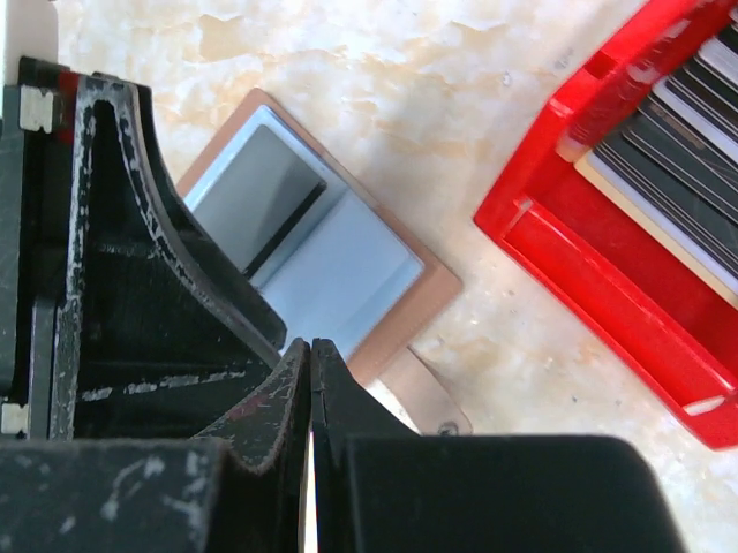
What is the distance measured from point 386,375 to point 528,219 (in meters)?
0.103

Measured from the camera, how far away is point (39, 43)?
111mm

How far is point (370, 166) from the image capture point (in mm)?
256

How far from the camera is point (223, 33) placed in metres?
0.287

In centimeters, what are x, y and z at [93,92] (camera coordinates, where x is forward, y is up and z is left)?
(10.0, 3.9, 5.8)

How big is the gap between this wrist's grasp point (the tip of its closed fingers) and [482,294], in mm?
113

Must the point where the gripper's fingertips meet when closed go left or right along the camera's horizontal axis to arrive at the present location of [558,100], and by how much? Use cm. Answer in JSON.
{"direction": "right", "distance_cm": 7.4}

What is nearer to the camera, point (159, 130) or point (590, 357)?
point (590, 357)

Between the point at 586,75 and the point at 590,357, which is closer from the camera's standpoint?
the point at 586,75

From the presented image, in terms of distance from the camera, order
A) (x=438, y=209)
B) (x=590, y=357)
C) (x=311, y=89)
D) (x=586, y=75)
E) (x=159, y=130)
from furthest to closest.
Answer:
1. (x=159, y=130)
2. (x=311, y=89)
3. (x=438, y=209)
4. (x=590, y=357)
5. (x=586, y=75)

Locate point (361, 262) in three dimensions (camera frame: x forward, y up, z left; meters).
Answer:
(0.245, 0.007, 0.004)

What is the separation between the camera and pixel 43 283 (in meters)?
0.119

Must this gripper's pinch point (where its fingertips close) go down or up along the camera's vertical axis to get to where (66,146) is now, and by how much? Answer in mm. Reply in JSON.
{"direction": "up", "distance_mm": 53}

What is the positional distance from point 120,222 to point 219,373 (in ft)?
0.175

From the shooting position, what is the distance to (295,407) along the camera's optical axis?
0.092m

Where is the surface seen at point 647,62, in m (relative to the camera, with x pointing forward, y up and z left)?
(0.171, 0.070, -0.091)

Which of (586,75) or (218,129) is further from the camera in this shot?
(218,129)

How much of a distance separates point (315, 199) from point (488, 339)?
0.107 m

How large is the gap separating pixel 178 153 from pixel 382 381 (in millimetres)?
180

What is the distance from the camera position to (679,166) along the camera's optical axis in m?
0.203

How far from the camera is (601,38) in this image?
0.751 feet

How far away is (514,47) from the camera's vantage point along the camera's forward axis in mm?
239

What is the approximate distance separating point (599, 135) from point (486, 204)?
0.053 metres

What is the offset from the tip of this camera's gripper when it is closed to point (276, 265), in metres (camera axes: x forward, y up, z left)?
(0.108, 0.027, 0.032)

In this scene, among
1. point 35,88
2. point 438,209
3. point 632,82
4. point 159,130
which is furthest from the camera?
point 159,130

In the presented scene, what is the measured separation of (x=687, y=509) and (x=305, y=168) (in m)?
0.224

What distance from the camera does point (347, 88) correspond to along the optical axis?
26.2 centimetres
